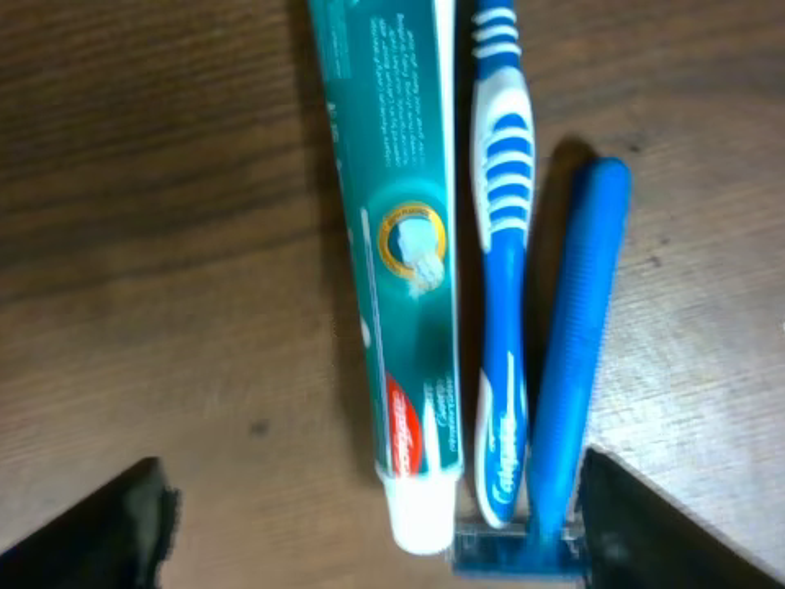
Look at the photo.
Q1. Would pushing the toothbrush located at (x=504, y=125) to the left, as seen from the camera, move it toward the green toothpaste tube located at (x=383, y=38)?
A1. yes

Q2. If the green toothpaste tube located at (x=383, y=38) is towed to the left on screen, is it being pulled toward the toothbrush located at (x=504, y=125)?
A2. no

